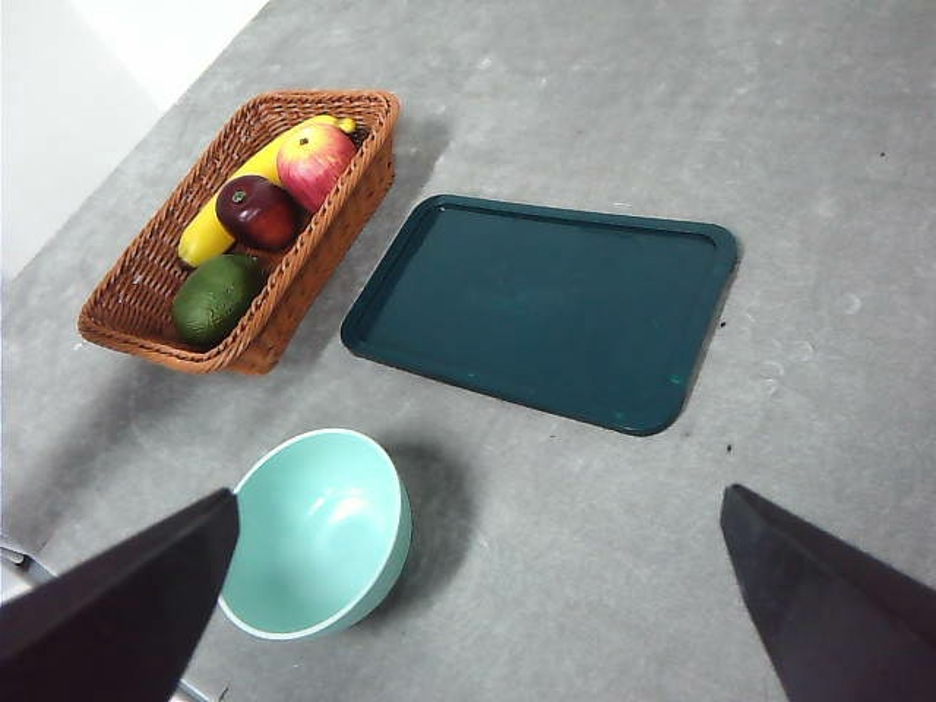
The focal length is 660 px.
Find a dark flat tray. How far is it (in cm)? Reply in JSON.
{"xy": [549, 307], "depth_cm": 46.6}
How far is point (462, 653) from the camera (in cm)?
36.2
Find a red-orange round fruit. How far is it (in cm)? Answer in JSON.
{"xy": [315, 161], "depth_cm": 54.4}
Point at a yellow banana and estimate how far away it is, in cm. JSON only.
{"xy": [205, 234], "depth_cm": 57.0}
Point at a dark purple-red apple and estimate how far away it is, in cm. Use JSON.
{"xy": [259, 211], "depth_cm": 54.6}
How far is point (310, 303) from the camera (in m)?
0.553
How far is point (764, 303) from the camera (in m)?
0.414
